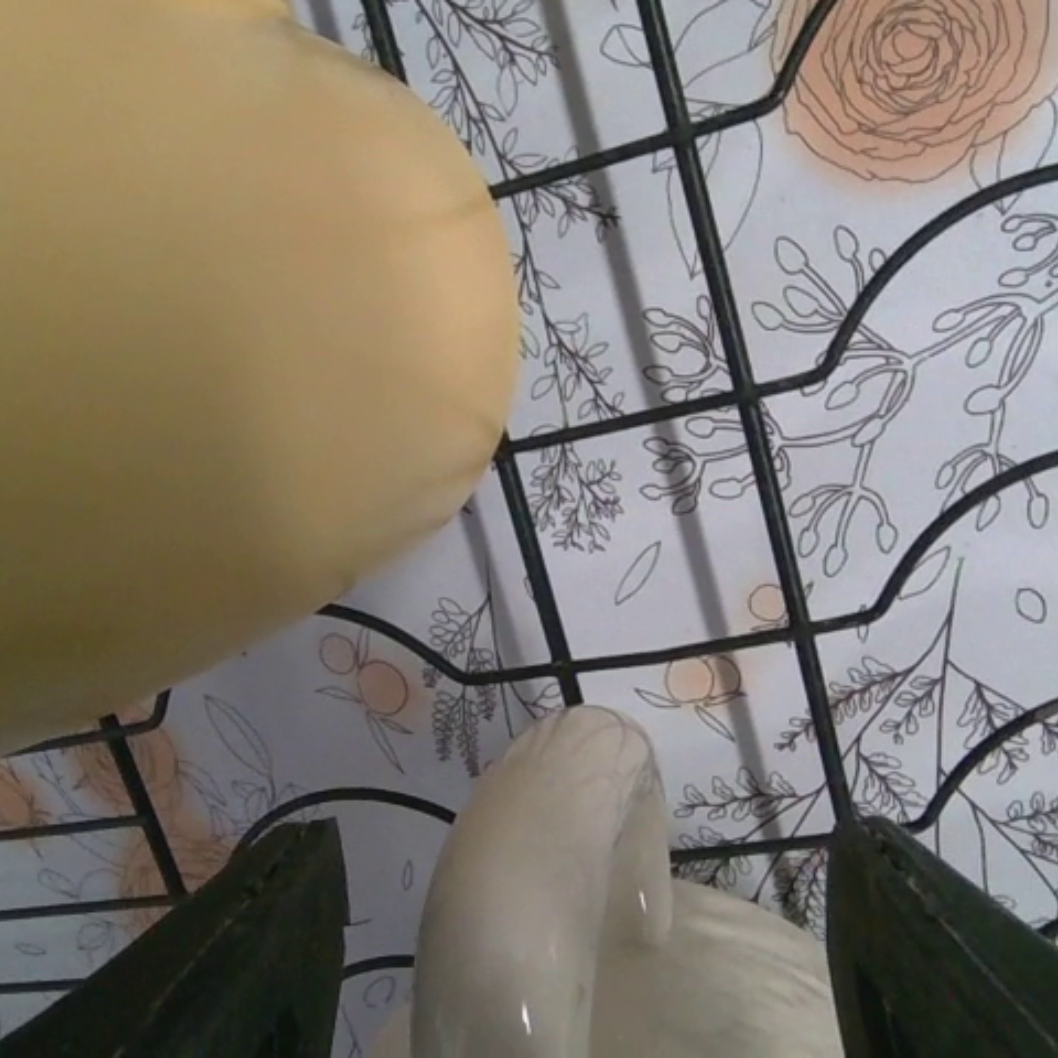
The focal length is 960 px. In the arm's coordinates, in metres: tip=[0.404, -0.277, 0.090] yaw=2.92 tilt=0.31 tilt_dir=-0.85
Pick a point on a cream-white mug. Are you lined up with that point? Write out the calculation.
Cream-white mug: pixel (589, 959)
Where the gripper would land: (582, 871)
Offset right in the picture ≈ 0.002 m
Offset up in the picture ≈ -0.006 m
Picture right, in the arm's axes = (cos(yaw), sin(yaw)) = (cos(2.92), sin(2.92)) = (-0.976, 0.220)
Picture up, in the arm's axes = (-sin(yaw), cos(yaw)) = (-0.220, -0.976)
Move = offset right × picture right + offset up × picture up = 0.002 × (-0.976, 0.220) + (-0.006) × (-0.220, -0.976) = (-0.001, 0.006) m
Goal = tip + move = (0.404, -0.277) + (-0.001, 0.006) = (0.403, -0.271) m
Length of the move = √((-0.001)² + 0.006²) = 0.006 m
Lined up (within 0.02 m)? 0.006 < 0.02, so yes
